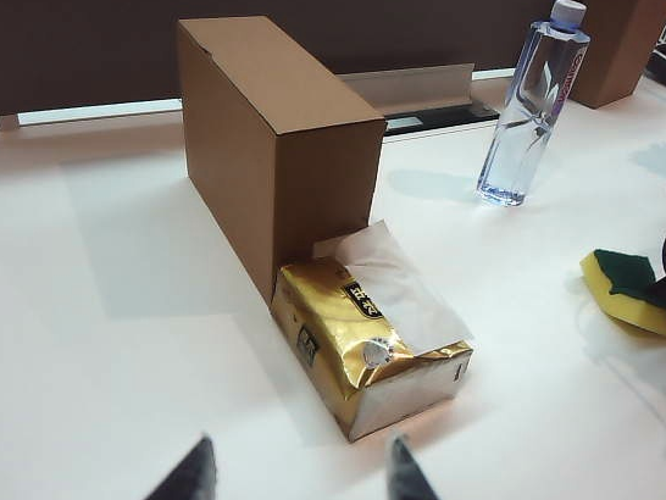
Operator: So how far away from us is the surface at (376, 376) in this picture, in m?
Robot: 0.370 m
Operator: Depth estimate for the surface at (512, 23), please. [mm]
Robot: 919 mm
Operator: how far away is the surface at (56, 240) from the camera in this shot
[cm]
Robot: 52.2 cm
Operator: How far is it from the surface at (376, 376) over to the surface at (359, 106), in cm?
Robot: 20.1 cm
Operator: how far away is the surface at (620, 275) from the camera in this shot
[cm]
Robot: 53.7 cm
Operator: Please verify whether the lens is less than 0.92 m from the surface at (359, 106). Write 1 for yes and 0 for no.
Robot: 1
